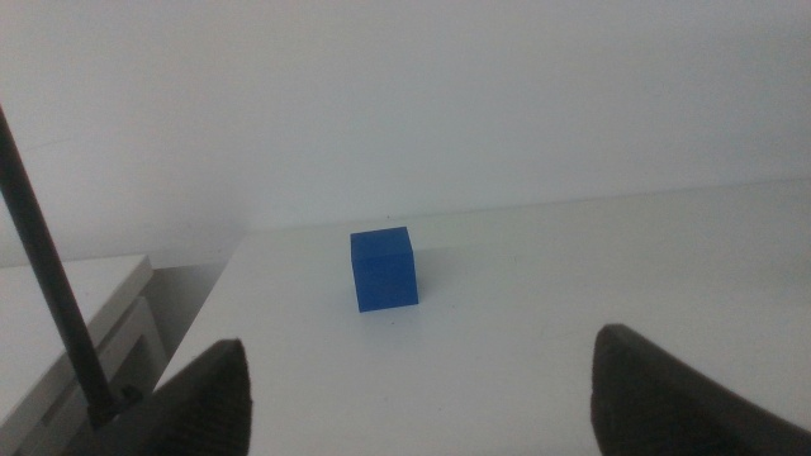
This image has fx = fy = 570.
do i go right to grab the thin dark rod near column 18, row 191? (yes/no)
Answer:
no
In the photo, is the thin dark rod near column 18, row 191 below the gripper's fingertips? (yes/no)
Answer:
No.
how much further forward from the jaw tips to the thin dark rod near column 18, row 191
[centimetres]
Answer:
The thin dark rod near column 18, row 191: 27.1 cm.
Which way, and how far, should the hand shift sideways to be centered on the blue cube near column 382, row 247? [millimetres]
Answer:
Estimate: 23 mm left.
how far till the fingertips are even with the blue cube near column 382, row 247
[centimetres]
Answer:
34.4 cm more.
